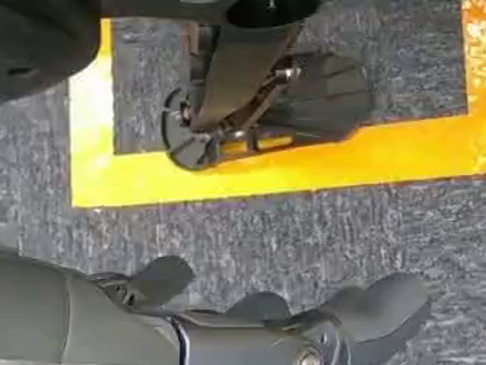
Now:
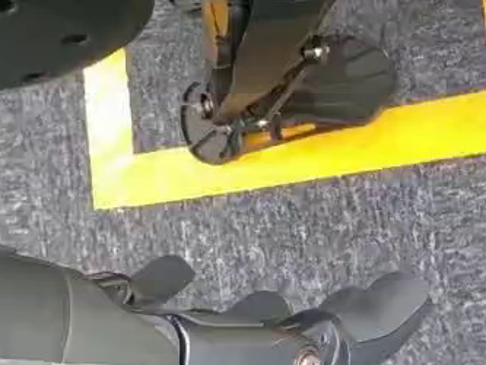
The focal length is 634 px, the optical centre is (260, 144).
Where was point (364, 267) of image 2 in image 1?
[331, 281]
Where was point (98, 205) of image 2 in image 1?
[76, 202]
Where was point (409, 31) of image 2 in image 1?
[389, 52]
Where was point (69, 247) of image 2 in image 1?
[45, 243]
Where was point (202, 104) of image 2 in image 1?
[181, 111]
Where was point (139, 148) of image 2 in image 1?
[119, 149]
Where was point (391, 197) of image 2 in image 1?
[362, 214]
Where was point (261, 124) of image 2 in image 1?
[238, 135]
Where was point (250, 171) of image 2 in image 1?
[226, 179]
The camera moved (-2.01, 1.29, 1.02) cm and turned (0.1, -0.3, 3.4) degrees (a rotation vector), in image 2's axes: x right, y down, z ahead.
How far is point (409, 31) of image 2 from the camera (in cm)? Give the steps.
Same point in image 1: (389, 52)
Lens distortion: small
Corrected for the turn = (389, 52) rotated by (-0.1, 0.3, -3.4) degrees = (387, 45)
Disparity in x = 387 − 409 = -22 px
Pixels from centre = 387 − 260 = 127 px
Depth = (focal length × move right − pixels from centre × move ahead) / disparity = (634 × (-2.01) − 127 × 1.02) / (-22) = (-1274.34 − 129.54) / (-22) = -1403.88 / (-22) = 63.8 cm
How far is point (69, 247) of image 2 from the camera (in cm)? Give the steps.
Same point in image 1: (45, 243)
Lens distortion: small
Corrected for the turn = (45, 243) rotated by (-0.1, 0.3, -3.4) degrees = (55, 256)
Disparity in x = 55 − 69 = -14 px
Pixels from centre = 55 − 260 = -205 px
Depth = (focal length × move right − pixels from centre × move ahead) / disparity = (634 × (-2.01) − (-205) × 1.02) / (-14) = (-1274.34 − (-209.1)) / (-14) = -1065.24 / (-14) = 76.1 cm
